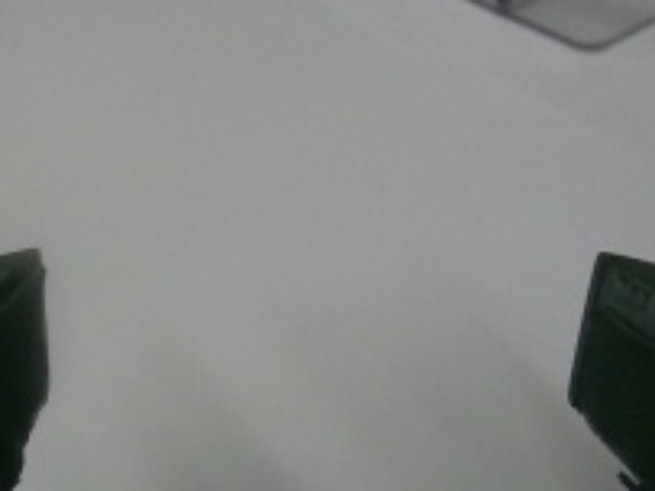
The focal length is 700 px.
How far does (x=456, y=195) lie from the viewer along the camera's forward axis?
0.223m

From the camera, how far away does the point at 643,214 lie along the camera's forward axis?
213 mm

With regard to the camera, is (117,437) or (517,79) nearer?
(117,437)

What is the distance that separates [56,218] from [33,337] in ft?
0.497

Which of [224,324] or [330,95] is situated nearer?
[224,324]

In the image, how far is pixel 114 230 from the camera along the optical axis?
219 millimetres

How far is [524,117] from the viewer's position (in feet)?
0.818

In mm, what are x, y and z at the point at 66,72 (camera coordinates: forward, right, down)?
(290, -112, -74)

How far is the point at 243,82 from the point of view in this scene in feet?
0.904

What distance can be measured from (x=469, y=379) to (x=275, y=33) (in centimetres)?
18.5

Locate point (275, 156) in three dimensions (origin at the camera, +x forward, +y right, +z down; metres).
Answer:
(0.241, -0.018, -0.030)

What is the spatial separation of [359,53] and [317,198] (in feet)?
0.289

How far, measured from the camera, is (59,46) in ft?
1.006

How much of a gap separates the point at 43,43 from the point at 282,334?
206 mm

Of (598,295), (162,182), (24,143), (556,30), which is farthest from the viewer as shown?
(556,30)

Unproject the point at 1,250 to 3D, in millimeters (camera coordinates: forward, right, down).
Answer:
(215, -105, 2)

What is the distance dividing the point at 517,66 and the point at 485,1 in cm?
4.6

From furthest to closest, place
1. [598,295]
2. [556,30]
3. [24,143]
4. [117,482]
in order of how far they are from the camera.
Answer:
[556,30] → [24,143] → [117,482] → [598,295]

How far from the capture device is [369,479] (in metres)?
0.157

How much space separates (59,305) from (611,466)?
14.7 cm

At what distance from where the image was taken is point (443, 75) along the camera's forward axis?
0.271 meters

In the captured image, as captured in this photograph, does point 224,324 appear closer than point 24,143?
Yes

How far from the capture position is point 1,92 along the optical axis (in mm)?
282
